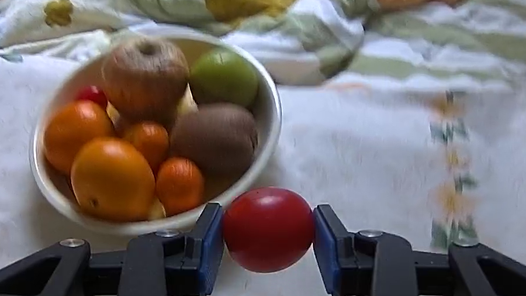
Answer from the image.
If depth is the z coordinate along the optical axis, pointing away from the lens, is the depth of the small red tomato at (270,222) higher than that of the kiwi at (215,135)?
no
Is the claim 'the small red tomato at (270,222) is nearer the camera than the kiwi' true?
yes
